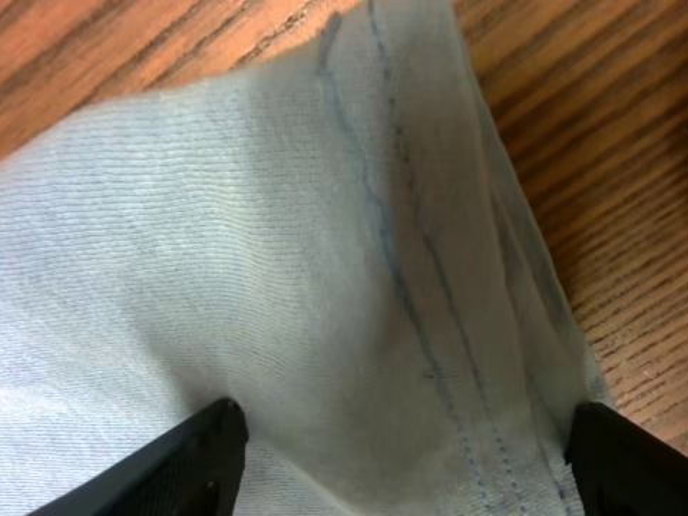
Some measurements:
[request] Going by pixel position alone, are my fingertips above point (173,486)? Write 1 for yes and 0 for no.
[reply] 1
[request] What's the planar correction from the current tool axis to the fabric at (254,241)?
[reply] left: 2.8 centimeters, then up: 3.8 centimeters
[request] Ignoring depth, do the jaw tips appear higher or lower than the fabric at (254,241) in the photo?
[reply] lower
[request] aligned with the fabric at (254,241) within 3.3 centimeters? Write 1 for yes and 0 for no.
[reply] 0
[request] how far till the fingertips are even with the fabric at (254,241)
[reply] around 0.6 centimeters
